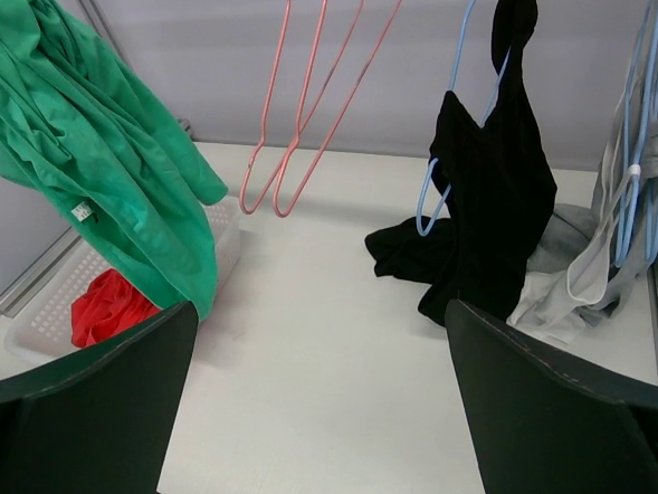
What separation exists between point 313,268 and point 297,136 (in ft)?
1.228

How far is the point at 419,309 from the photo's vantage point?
22.11 inches

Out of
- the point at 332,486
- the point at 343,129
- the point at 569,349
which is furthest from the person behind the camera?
the point at 343,129

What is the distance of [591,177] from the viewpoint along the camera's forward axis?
0.758 meters

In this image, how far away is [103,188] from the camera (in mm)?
460

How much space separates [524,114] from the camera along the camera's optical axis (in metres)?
0.561

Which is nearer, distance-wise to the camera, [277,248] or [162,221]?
[162,221]

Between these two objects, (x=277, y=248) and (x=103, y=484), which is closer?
(x=103, y=484)

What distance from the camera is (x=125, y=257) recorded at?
51.8cm

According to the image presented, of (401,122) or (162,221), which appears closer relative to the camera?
(162,221)

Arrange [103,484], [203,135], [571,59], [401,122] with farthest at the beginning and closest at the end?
[203,135]
[401,122]
[571,59]
[103,484]

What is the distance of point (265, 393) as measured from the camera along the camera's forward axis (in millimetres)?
595

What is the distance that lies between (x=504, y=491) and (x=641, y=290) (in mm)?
623

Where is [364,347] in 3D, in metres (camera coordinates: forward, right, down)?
(0.617, 0.051, 0.142)

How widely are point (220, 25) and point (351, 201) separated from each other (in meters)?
0.438

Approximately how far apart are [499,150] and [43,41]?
486mm

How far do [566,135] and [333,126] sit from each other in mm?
441

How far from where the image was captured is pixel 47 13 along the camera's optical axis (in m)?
0.411

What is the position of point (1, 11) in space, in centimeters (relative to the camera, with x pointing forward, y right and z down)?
(38.3, -28.8, -20.6)

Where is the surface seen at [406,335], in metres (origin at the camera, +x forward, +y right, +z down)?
(0.616, 0.109, 0.126)

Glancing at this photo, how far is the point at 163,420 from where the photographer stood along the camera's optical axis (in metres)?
0.120

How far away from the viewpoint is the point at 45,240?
899mm
